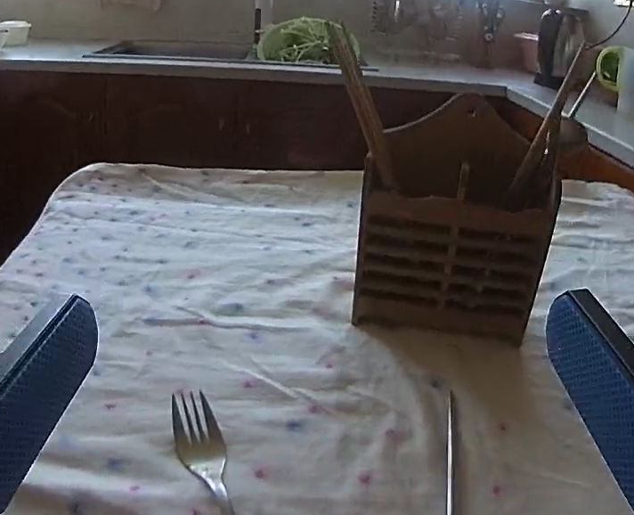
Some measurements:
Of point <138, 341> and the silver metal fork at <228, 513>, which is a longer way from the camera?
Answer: Point <138, 341>
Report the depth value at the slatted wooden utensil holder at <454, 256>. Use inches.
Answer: About 16.0 in
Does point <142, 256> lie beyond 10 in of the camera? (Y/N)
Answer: Y
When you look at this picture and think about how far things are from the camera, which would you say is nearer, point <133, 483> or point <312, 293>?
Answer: Point <133, 483>
